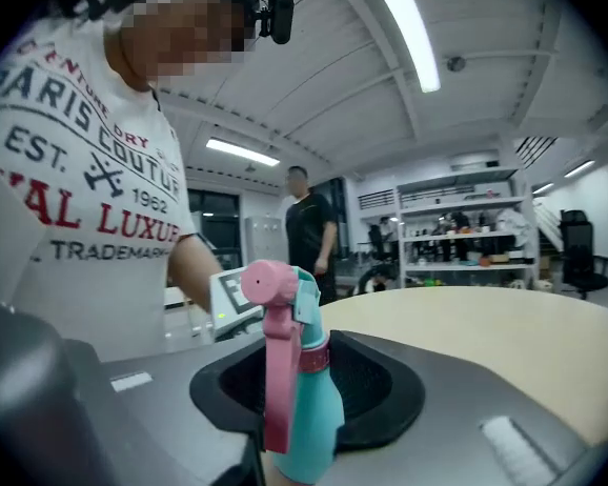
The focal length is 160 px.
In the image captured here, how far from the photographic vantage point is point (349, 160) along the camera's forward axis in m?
3.075

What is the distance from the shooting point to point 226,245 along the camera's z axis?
3.771 metres

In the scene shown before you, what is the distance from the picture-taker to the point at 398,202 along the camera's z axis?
6.955ft

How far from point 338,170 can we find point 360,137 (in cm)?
92.6

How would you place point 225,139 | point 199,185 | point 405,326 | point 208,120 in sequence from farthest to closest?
1. point 199,185
2. point 225,139
3. point 208,120
4. point 405,326

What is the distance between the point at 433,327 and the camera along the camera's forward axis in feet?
0.992

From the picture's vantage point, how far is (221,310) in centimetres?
13.9

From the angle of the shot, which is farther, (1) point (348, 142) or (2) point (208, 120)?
(1) point (348, 142)

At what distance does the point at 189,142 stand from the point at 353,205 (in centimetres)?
618.1

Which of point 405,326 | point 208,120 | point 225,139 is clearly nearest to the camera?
point 405,326

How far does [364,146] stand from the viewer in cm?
275.9

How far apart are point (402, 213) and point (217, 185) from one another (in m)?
3.840

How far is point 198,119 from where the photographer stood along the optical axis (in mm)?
1643

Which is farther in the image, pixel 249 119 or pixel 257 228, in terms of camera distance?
pixel 257 228

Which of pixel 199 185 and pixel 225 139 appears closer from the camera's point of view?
pixel 225 139

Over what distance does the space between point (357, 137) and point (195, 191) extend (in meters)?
3.699

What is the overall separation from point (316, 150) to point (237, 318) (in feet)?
11.065

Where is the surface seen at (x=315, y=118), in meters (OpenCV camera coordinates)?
(0.154, -1.863, 2.028)

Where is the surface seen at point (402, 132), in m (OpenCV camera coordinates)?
(1.709, -1.978, 2.201)

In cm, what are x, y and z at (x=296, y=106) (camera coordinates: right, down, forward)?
(-11.7, -185.1, 178.4)

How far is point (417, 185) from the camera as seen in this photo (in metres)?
2.075

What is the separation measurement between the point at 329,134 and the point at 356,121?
49.6 cm

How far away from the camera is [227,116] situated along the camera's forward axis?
169.7 cm
